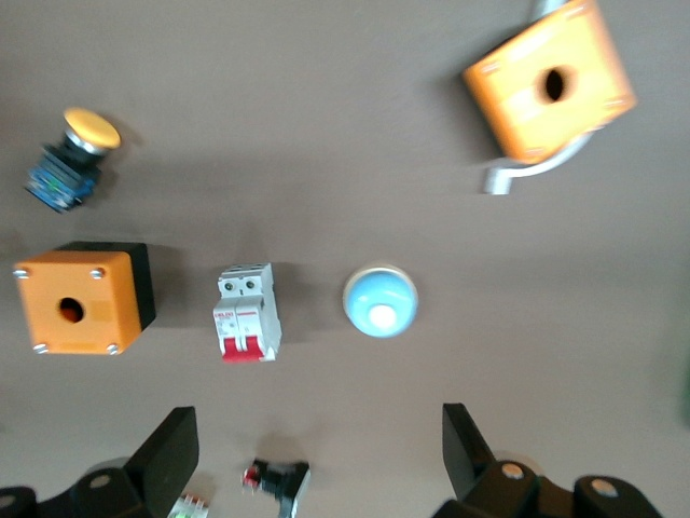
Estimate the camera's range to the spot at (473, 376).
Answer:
40.9 cm
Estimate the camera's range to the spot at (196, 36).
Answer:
32.0 cm
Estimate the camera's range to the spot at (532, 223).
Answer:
36.1 cm
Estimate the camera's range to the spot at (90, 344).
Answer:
33.1 cm
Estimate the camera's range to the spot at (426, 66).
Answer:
32.3 cm
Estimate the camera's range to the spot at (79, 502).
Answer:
9.6 cm
